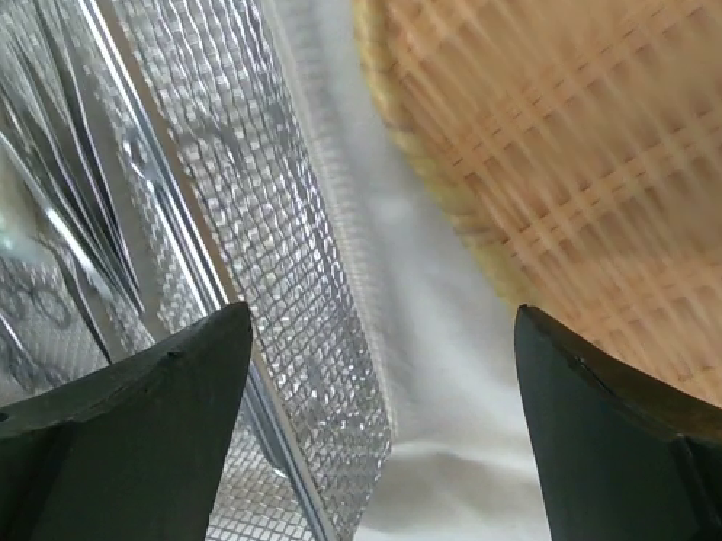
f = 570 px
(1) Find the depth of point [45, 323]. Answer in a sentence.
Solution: From the lens, point [45, 323] is about 35.3 centimeters away.
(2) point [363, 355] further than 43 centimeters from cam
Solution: no
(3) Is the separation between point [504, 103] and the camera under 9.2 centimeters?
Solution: no
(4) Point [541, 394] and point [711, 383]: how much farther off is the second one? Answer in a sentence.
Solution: Point [711, 383] is farther from the camera than point [541, 394] by 5.8 centimeters.
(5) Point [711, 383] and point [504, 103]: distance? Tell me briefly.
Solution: Straight-line distance, point [711, 383] to point [504, 103]: 11.1 centimeters.
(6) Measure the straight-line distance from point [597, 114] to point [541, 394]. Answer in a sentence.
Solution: The straight-line distance between point [597, 114] and point [541, 394] is 7.9 centimeters.
